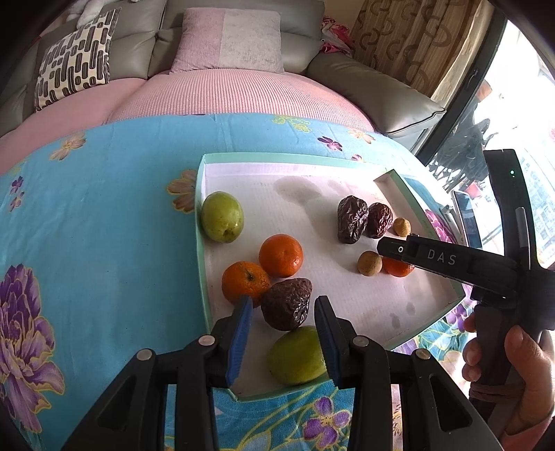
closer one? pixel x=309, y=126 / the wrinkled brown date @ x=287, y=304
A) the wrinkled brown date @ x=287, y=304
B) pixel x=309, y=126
A) the wrinkled brown date @ x=287, y=304
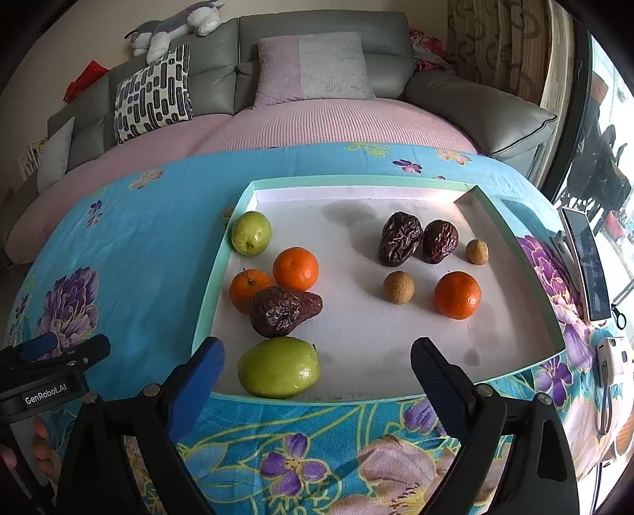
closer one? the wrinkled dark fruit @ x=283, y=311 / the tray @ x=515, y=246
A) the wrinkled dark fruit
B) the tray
A) the wrinkled dark fruit
